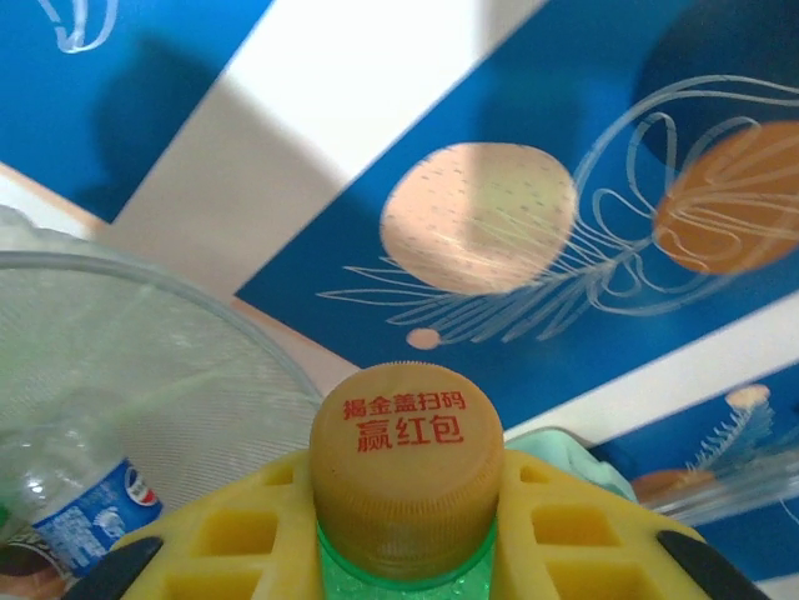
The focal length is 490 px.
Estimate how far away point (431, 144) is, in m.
0.389
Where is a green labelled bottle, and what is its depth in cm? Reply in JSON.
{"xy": [406, 436], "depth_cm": 8.0}
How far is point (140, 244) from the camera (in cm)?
45.1
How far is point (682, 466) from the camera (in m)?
0.773
